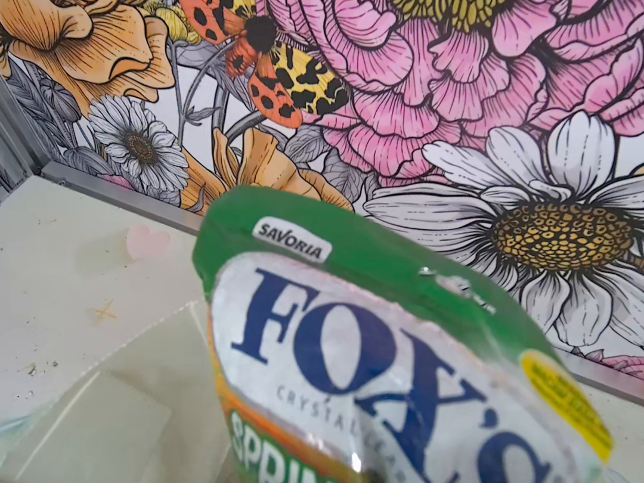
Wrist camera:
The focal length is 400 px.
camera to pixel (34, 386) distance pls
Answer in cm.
36.6 centimetres
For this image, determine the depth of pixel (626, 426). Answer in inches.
14.7 inches
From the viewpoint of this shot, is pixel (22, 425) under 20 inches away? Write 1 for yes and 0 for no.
1
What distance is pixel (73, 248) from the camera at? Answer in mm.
464 millimetres
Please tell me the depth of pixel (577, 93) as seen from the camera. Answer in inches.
10.7 inches
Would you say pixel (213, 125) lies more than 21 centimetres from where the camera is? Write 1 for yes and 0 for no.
1
